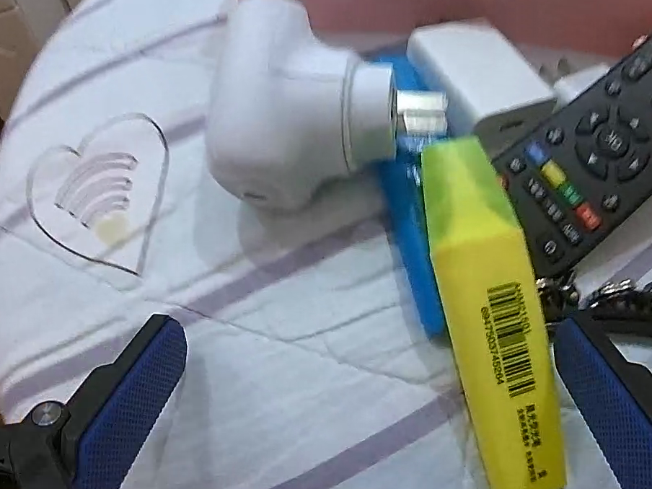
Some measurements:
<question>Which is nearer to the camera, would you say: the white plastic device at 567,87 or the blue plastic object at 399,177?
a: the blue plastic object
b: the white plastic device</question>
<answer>a</answer>
